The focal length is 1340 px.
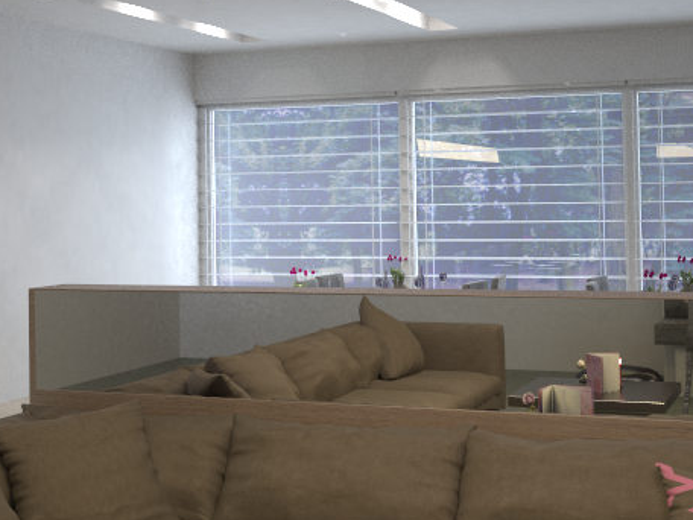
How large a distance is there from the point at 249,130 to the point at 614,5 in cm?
359

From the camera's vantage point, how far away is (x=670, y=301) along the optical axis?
3.63m

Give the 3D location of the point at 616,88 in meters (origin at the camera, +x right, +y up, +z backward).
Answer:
(2.01, 1.28, -10.11)

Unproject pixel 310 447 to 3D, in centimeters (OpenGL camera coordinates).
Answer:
(-10, -50, -368)

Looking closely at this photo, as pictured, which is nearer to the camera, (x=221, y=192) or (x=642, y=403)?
(x=642, y=403)

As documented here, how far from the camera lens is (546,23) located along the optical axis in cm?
959

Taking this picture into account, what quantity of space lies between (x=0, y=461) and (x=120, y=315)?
71 centimetres

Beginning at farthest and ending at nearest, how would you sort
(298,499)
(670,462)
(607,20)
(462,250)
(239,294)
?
(462,250), (607,20), (239,294), (298,499), (670,462)

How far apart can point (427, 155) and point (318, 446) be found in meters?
7.19

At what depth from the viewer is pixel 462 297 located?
382 centimetres

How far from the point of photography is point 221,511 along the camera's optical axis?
12.2ft

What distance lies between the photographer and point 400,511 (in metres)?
3.54

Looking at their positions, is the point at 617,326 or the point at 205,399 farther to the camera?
the point at 205,399

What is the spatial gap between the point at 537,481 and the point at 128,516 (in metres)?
1.08

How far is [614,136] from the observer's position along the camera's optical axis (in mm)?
10206

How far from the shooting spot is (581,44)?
10089 mm

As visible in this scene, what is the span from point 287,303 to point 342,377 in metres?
0.27

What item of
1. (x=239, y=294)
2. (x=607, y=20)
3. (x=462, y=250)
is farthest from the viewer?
(x=462, y=250)

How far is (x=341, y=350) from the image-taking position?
13.0ft

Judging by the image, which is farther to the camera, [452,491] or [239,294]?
[239,294]

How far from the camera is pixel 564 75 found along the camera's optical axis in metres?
10.1

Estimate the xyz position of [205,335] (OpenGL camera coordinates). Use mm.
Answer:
(-428, -227, -4092)

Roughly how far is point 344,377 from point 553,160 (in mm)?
6704
